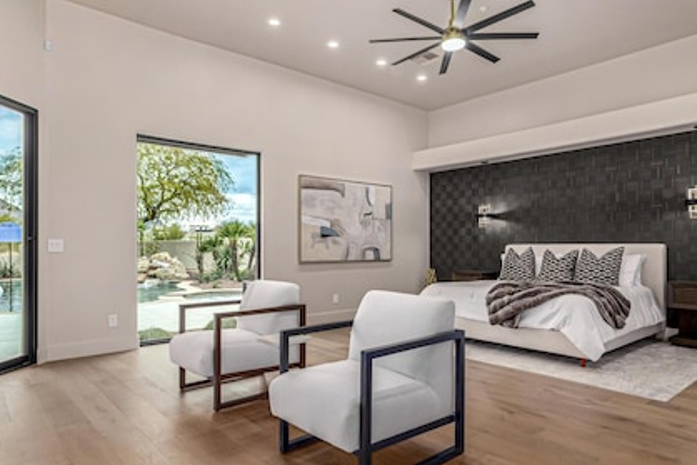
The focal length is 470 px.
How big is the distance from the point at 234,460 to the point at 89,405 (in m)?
1.50

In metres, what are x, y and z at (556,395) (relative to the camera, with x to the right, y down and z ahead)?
(1.59, 1.25, 3.48)

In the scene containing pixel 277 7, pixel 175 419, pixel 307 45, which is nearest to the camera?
pixel 175 419

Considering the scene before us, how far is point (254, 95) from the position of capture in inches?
243

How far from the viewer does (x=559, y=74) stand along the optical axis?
6.57m

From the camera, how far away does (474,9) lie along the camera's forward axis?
15.6ft

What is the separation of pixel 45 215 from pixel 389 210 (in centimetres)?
477

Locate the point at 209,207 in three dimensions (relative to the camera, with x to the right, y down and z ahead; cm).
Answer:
(-174, -30, 593)

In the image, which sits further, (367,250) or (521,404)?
(367,250)

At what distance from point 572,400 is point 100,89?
5288 mm

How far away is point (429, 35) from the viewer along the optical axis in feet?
17.7

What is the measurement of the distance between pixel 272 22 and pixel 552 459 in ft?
15.8

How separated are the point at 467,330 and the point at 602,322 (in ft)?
4.61

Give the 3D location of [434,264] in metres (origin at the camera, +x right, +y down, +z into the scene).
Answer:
(1.56, 0.58, 8.36)

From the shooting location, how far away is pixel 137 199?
5.29 metres

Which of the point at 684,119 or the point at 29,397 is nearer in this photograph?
the point at 29,397

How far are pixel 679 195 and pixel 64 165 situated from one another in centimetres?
682

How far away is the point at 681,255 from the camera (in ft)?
17.8

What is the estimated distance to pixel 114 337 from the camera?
196 inches

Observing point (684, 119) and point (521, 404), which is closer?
point (521, 404)

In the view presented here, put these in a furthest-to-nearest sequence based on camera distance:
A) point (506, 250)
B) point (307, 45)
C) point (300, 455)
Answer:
point (506, 250), point (307, 45), point (300, 455)

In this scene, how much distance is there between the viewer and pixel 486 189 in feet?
24.7

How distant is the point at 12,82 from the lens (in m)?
4.35
